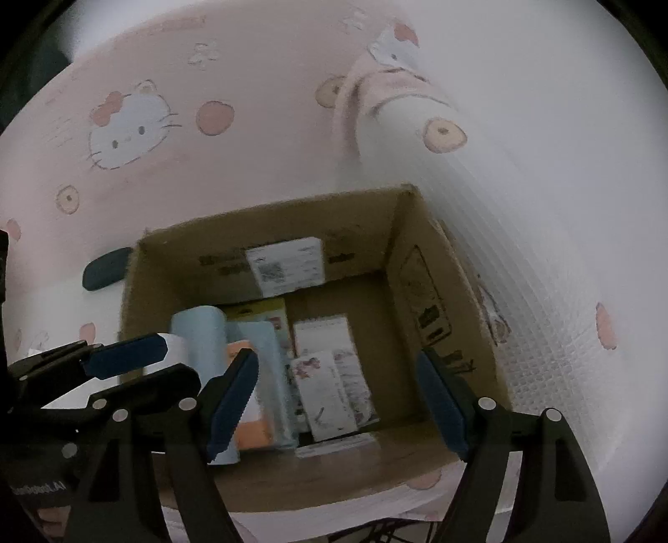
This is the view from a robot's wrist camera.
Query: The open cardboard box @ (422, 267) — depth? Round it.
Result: The camera is 0.26 metres from the open cardboard box @ (422, 267).
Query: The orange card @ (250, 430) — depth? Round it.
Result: The camera is 0.20 metres from the orange card @ (250, 430).
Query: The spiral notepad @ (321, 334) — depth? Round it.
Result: The camera is 0.34 metres from the spiral notepad @ (321, 334).
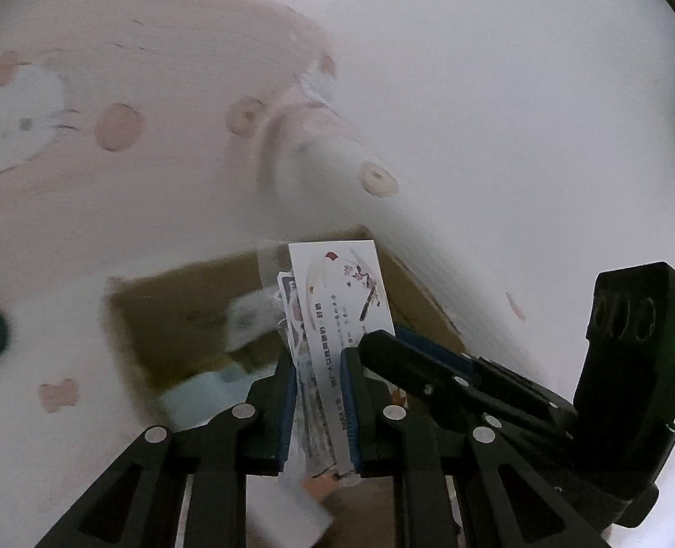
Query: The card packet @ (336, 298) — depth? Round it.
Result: The camera is 0.14 metres from the card packet @ (336, 298).
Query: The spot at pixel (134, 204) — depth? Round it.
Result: The camera is 0.34 metres from the spot at pixel (134, 204).
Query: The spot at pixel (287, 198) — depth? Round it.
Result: The camera is 0.45 metres from the spot at pixel (287, 198).
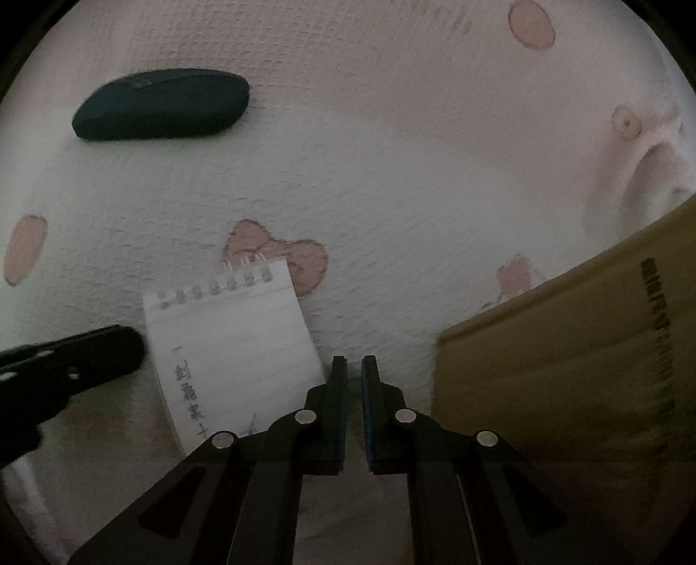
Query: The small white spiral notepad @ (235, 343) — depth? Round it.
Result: The camera is 0.11 metres from the small white spiral notepad @ (235, 343).
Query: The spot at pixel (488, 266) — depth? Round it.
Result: The camera is 0.18 metres from the spot at pixel (488, 266).
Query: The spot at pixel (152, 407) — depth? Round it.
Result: The camera is 0.09 metres from the spot at pixel (152, 407).
